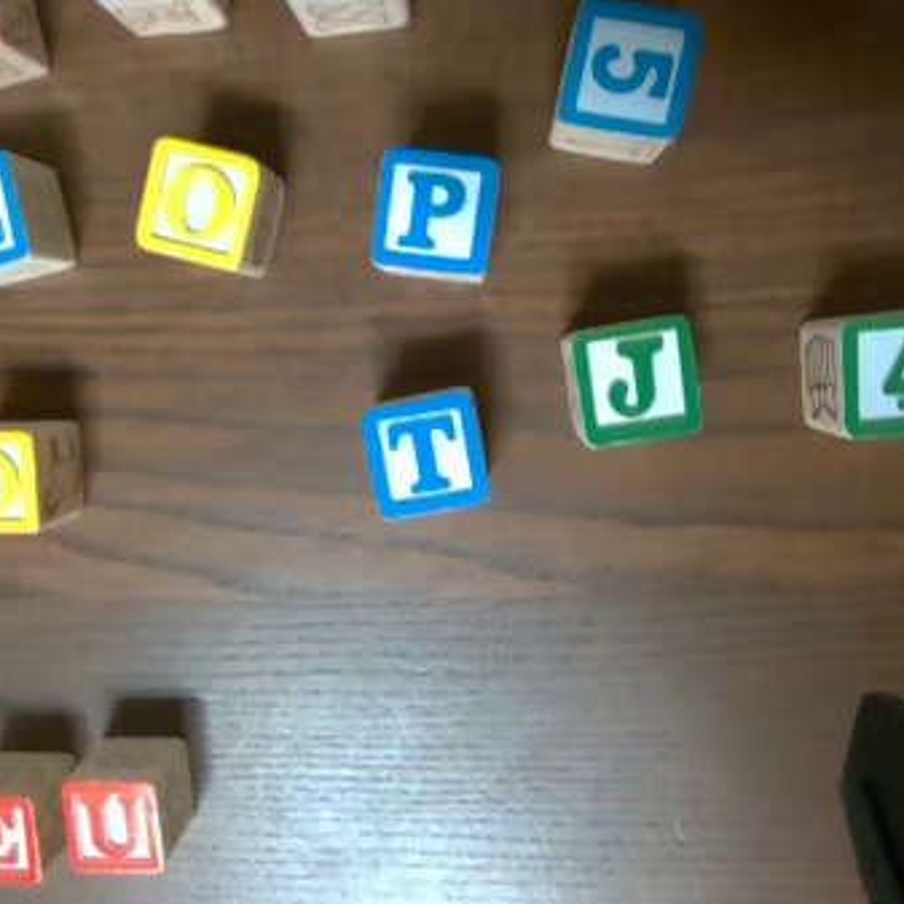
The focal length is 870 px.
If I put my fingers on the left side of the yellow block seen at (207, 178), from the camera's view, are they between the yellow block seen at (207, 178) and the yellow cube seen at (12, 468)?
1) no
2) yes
2) yes
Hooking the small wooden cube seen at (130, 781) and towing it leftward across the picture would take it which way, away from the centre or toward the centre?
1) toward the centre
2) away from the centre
2) away from the centre
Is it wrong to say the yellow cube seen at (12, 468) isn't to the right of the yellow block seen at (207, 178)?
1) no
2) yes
1) no
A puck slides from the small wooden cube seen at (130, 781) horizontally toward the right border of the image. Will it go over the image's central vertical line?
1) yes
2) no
1) yes
